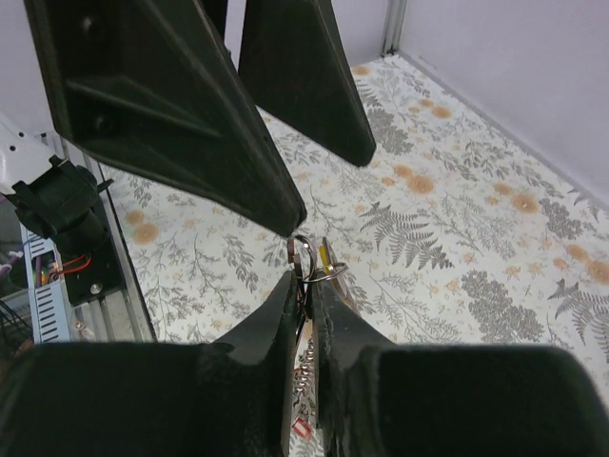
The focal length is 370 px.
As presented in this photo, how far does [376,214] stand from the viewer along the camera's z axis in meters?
0.591

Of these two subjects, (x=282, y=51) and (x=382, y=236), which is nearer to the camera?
(x=282, y=51)

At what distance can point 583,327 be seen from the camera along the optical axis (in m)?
0.483

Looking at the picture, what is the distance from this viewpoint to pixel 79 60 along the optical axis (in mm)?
107

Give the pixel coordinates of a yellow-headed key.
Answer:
(326,257)

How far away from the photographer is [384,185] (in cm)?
63.0

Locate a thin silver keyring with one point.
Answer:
[306,251]

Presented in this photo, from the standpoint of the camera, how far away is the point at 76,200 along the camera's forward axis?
1.461 ft

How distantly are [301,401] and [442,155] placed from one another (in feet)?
2.165

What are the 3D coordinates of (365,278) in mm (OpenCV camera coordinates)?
(81, 64, 521)

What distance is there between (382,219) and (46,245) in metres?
0.508

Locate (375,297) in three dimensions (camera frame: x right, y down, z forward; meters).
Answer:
(0.091, 0.087, 0.503)

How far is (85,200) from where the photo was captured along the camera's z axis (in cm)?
45.5

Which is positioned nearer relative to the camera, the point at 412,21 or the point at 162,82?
the point at 162,82

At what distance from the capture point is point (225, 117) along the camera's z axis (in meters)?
0.104

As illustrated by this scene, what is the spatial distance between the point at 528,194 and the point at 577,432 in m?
0.693

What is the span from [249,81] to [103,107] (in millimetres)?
68

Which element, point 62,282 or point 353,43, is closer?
point 62,282

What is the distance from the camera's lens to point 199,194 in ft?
0.409
